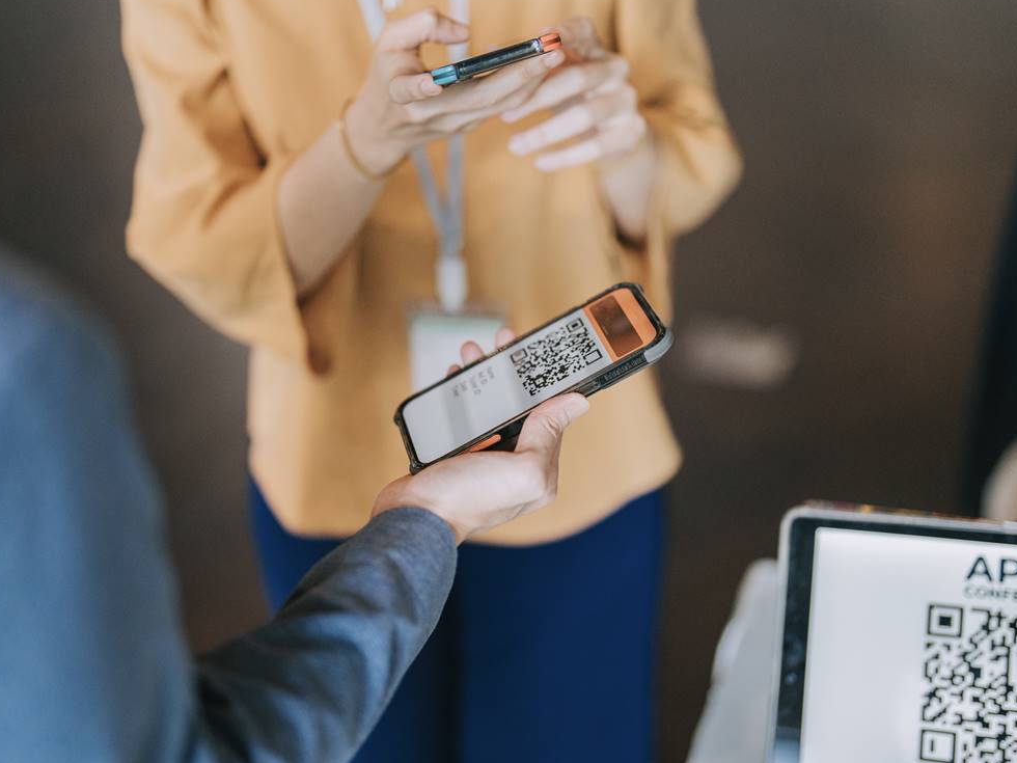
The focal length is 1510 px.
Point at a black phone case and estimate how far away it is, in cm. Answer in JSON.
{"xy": [581, 385], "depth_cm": 78.6}
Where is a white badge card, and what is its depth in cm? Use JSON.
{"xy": [445, 341], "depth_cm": 92.3}
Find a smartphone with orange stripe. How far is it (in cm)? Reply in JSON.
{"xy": [532, 376], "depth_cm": 79.7}
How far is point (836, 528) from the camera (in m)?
0.79
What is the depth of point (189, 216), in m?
0.86
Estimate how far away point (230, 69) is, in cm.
84.5
